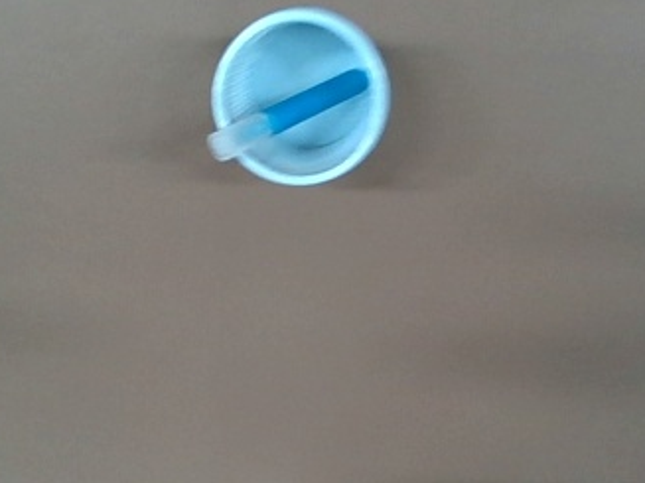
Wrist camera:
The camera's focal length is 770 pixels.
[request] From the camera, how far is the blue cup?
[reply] about 445 mm
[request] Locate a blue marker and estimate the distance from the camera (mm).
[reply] (310, 111), 445 mm
